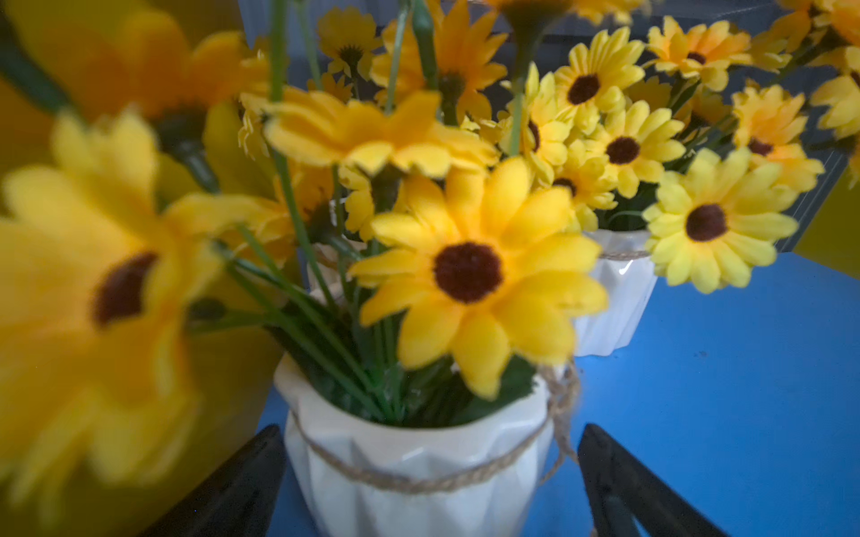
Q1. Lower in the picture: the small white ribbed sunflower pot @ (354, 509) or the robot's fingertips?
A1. the small white ribbed sunflower pot @ (354, 509)

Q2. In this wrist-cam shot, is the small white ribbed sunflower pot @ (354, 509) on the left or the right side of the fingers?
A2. left

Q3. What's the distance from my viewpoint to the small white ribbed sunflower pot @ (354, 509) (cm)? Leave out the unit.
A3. 7.7

